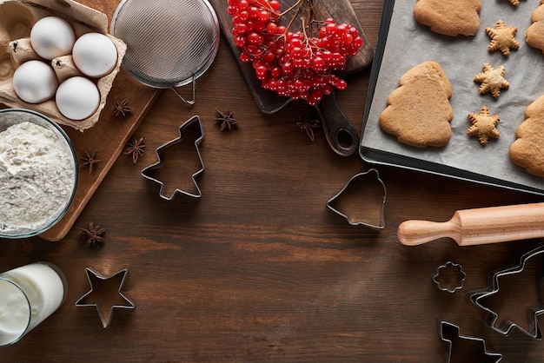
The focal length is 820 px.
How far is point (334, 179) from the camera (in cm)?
88.5
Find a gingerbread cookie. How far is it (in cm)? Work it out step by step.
Pixel: (420, 108)
Endpoints: (411, 145), (432, 61)
Apparent size = sqrt((432 - 411)**2 + (145 - 61)**2) = 87 px
Physical size ~ 9.0 cm
Distance = focal length * physical size / apparent size = 820 * 9.0 / 87 = 84.8 cm
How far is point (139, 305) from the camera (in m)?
0.89
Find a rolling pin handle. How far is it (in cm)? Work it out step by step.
Pixel: (424, 231)
Endpoints: (398, 234), (455, 228)
Apparent size = sqrt((455 - 398)**2 + (234 - 228)**2) = 57 px
Physical size ~ 6.0 cm
Distance = focal length * physical size / apparent size = 820 * 6.0 / 57 = 86.3 cm
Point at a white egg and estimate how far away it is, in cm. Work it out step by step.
Pixel: (95, 55)
Endpoints: (76, 40), (112, 69)
Apparent size = sqrt((112 - 76)**2 + (69 - 40)**2) = 46 px
Physical size ~ 4.6 cm
Distance = focal length * physical size / apparent size = 820 * 4.6 / 46 = 82.0 cm
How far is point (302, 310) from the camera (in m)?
0.89
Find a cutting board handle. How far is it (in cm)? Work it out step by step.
Pixel: (337, 127)
Endpoints: (323, 96), (350, 155)
Apparent size = sqrt((350 - 323)**2 + (155 - 96)**2) = 65 px
Physical size ~ 6.9 cm
Distance = focal length * physical size / apparent size = 820 * 6.9 / 65 = 87.0 cm
